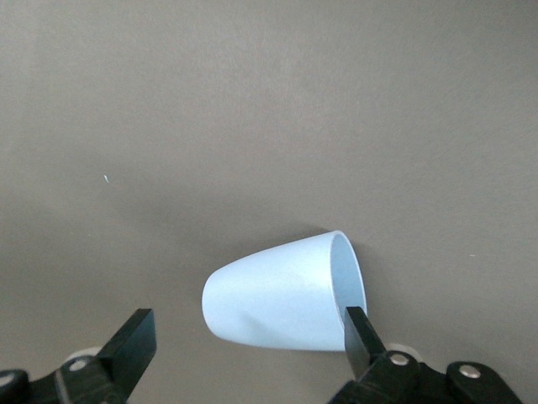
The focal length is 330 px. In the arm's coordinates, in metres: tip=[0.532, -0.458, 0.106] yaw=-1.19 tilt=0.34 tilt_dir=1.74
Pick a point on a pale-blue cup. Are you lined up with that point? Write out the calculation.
Pale-blue cup: at (282, 295)
Spot straight below the gripper: (273, 306)
Offset right in the picture ≈ 0.006 m
Offset up in the picture ≈ 0.007 m
Picture right, in the arm's axes = (cos(yaw), sin(yaw)) = (cos(-1.19), sin(-1.19)) = (0.372, -0.928)
Picture up, in the arm's axes = (-sin(yaw), cos(yaw)) = (0.928, 0.372)
Move = offset right × picture right + offset up × picture up = 0.006 × (0.372, -0.928) + 0.007 × (0.928, 0.372) = (0.009, -0.003) m
New position = tip + move = (0.532, -0.458) + (0.009, -0.003) = (0.541, -0.461) m
Length of the move = √(0.009² + (-0.003)²) = 0.009 m
Lined up (within 0.02 m)? 0.009 < 0.02, so yes
